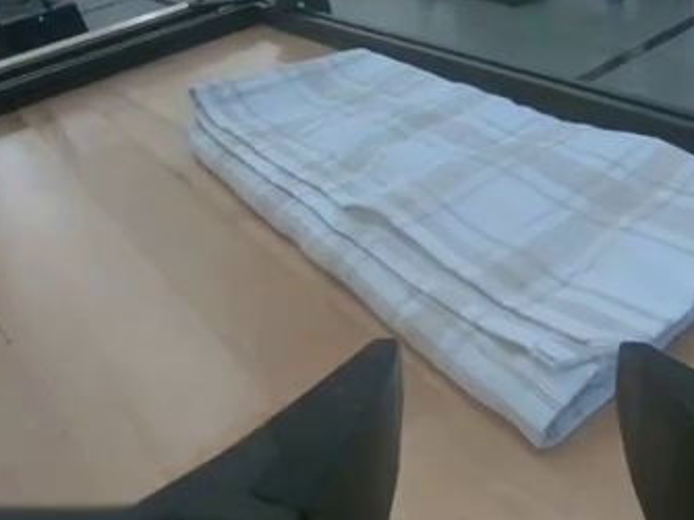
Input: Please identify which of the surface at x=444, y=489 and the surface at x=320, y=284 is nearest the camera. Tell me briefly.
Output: The surface at x=444, y=489 is closer.
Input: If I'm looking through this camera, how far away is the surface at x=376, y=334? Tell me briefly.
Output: About 28.6 cm from the camera.
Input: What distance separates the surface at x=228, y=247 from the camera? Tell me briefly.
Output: Its depth is about 37.3 cm.
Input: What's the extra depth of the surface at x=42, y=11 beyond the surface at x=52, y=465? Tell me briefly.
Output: 195.9 cm behind.
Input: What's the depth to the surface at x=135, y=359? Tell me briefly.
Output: Close to 31.3 cm.
